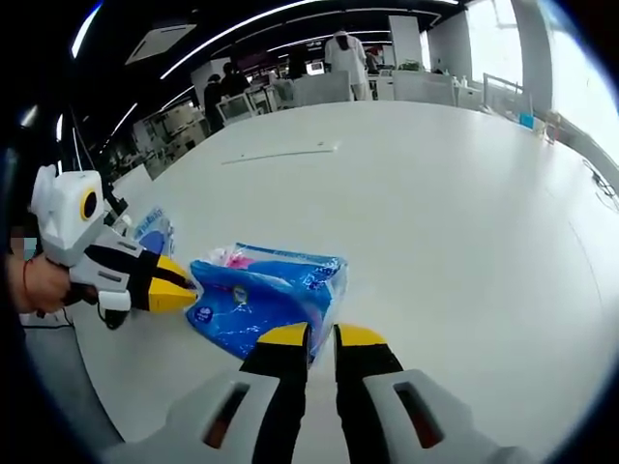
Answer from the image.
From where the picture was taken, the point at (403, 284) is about 0.157 meters away.
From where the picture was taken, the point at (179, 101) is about 3.645 meters away.
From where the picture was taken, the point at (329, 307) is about 0.134 meters away.
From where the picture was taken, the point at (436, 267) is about 0.161 meters away.
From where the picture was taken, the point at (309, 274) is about 0.171 meters away.
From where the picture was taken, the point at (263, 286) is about 0.149 meters away.
